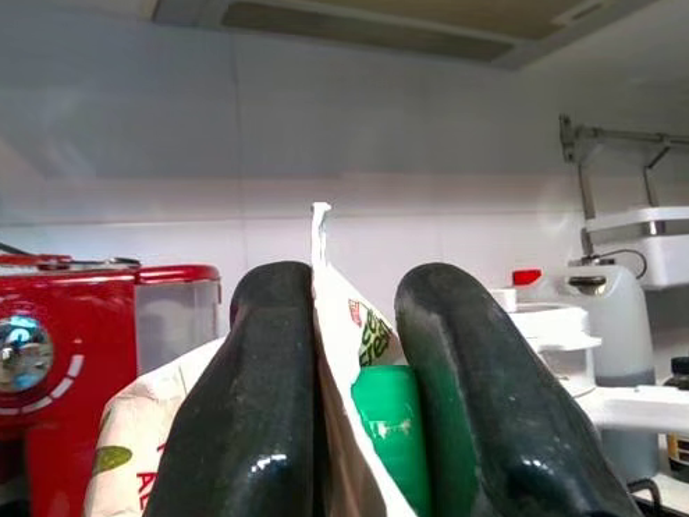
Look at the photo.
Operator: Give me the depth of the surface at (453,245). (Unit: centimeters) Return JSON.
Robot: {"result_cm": 84.8}
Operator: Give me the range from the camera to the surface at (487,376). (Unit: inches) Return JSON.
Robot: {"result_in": 2.5}
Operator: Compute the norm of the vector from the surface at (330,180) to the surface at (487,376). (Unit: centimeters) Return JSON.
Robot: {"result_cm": 70.8}
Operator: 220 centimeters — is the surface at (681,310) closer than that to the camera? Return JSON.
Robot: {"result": true}
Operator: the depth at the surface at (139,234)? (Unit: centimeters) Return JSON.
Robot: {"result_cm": 63.0}
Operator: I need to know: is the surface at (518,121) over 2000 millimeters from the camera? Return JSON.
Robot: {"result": false}
